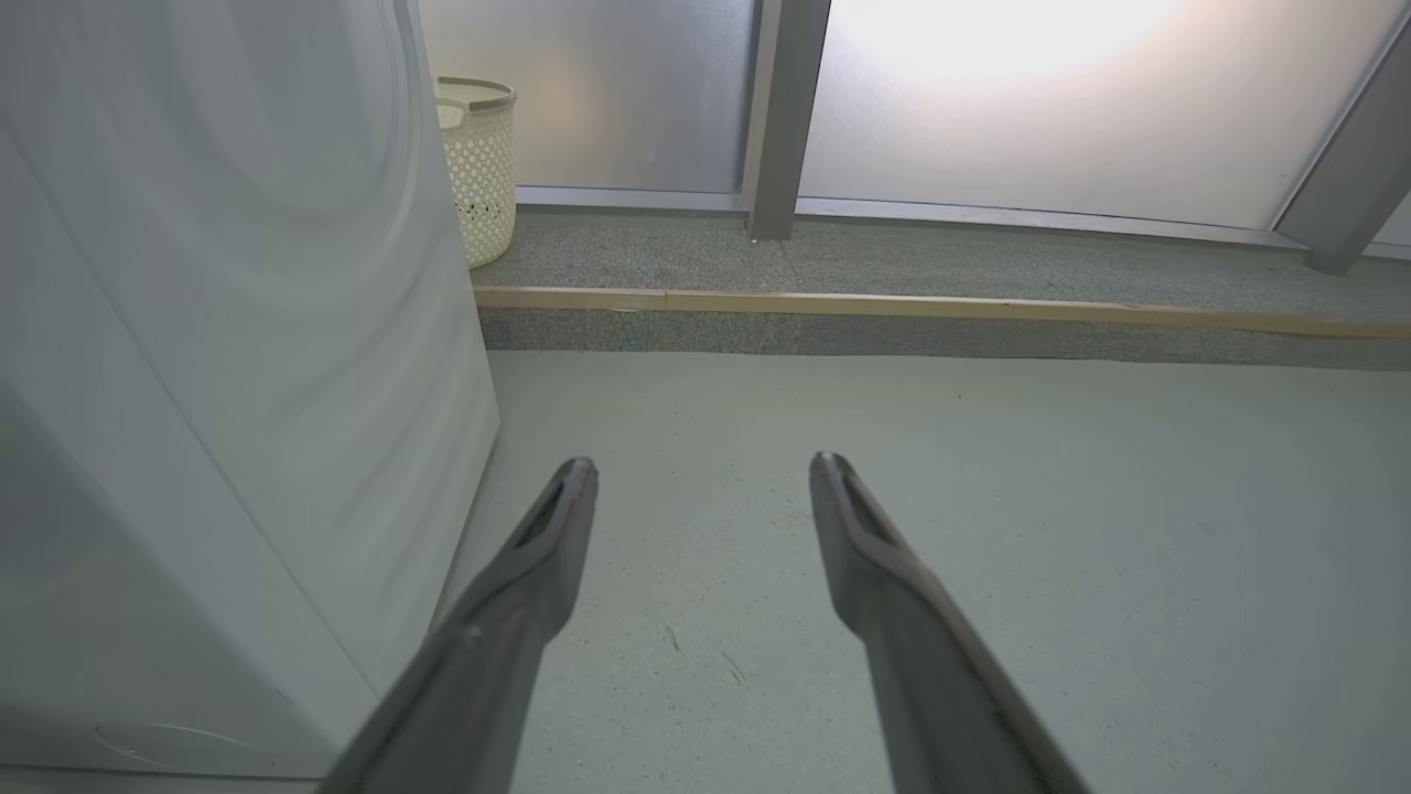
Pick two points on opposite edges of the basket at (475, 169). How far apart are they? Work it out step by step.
True size ≈ 28.7 cm
Edge pixels: (475, 79), (475, 267)
Size in pixels = 267 - 79 = 188 px
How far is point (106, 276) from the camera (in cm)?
19.8
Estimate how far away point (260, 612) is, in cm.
29.0
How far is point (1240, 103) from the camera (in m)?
1.10
